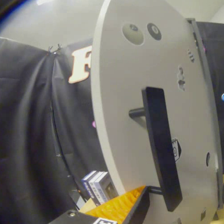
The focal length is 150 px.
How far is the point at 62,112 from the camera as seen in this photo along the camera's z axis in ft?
3.65

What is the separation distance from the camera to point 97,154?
1.01 metres

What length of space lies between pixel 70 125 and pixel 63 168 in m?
0.36

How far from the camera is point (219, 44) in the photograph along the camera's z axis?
2.453ft

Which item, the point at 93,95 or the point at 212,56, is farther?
the point at 212,56

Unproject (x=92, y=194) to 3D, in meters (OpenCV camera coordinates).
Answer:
(-0.161, 0.488, 0.696)

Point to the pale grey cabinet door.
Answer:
(128,111)

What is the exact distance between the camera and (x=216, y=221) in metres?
0.34

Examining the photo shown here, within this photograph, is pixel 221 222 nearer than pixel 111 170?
No

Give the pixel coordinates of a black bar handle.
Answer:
(163, 146)

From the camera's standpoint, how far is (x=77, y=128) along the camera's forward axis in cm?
107.0

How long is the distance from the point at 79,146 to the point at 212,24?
143.2 centimetres

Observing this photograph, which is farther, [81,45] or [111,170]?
[81,45]

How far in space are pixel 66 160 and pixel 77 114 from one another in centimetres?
39.5

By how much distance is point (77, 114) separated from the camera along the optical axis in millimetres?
1079

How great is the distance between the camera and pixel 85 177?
0.77 metres

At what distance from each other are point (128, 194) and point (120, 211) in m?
0.03

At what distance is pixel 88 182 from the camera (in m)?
0.70

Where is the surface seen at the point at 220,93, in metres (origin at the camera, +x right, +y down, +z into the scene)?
(0.670, -0.161, 0.752)
